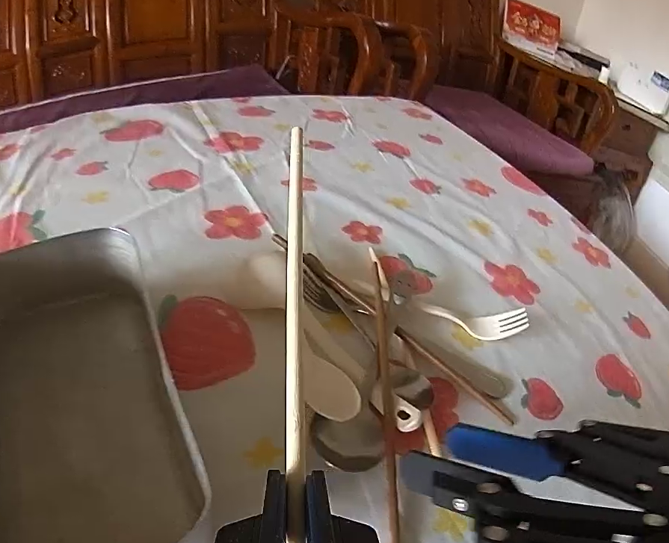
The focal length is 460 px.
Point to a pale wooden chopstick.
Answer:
[294, 310]

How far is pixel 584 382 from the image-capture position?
0.305 metres

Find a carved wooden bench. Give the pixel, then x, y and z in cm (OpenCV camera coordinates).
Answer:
[118,4], at (-53.8, -75.3, 98.8)

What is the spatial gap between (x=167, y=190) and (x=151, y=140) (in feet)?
0.460

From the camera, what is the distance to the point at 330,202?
434 mm

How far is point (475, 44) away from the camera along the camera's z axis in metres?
1.458

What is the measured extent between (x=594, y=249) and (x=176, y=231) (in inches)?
17.75

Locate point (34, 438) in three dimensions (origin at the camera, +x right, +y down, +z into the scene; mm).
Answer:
(-162, 83, 197)

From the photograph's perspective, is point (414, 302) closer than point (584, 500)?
No

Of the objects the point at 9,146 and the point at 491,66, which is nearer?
the point at 9,146

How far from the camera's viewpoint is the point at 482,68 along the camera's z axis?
1.503 metres

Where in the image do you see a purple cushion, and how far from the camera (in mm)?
(513, 132), 1078 mm

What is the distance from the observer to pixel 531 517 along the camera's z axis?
0.123 meters

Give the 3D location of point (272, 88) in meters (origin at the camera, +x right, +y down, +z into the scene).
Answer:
(-0.142, -0.460, 1.072)

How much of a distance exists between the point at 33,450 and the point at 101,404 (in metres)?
0.048

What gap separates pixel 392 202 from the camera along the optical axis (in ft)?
1.501

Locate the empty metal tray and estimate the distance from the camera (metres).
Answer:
(57, 415), 0.211 metres

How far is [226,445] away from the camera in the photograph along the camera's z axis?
0.220m

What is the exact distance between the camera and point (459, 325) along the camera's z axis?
0.327m

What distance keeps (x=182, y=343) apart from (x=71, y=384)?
0.241ft

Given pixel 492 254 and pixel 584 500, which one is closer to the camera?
pixel 584 500
